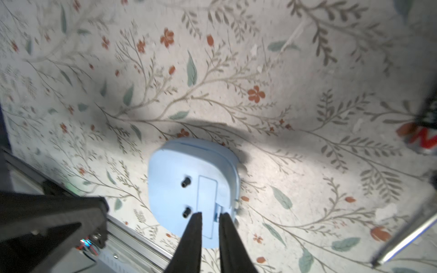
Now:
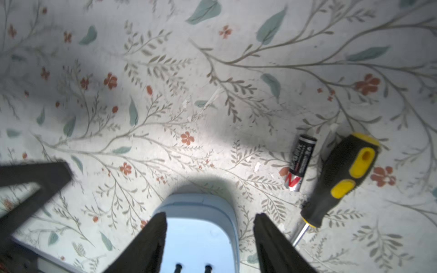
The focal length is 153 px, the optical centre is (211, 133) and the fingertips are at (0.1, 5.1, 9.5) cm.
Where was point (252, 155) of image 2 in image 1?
[352, 108]
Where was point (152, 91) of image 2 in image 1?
[214, 40]
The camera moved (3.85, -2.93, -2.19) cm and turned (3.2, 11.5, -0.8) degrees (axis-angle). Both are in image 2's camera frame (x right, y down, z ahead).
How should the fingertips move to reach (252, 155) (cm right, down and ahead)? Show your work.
In image 1: (352, 108)
Lens distortion: small
Without the rotation = (352, 108) rotated by (-3.2, -11.5, 0.8) degrees = (303, 121)
Shift in x = 303 − 252 = 51 px
Pixels from centre = 303 − 211 = 92 px
Depth = (focal length × move right − pixels from centre × move ahead) ÷ shift = (153 × 3.85 − 92 × (-2.19)) ÷ 51 = (589.05 − (-201.48)) ÷ 51 = 790.53 ÷ 51 = 15.5 cm
Right of the camera ≈ 4.2 cm
Down from the camera ≈ 2.0 cm
From the fingertips = (right, down, depth) − fingertips = (4.2, 2.0, 15.5) − (0.1, 5.1, 9.5) = (4.1, -3.1, 6.0) cm
Between the fingers? no
